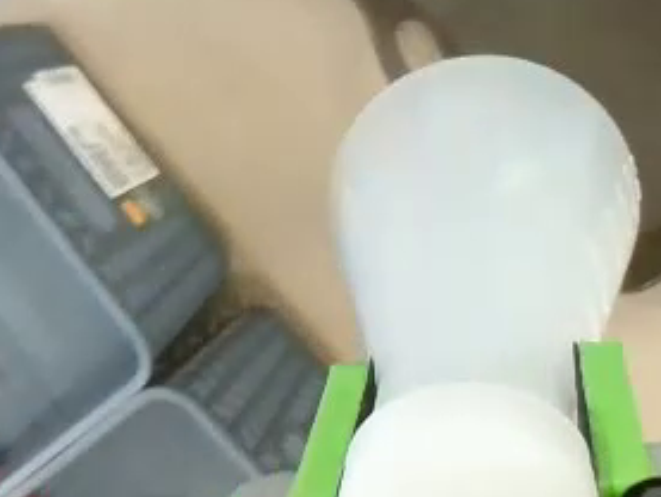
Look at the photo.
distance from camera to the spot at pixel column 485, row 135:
191 mm
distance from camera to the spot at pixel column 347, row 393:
141 mm
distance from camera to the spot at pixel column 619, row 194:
203 mm
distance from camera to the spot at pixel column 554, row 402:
130 mm
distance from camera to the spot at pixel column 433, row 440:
114 mm
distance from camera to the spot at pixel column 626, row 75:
414 mm
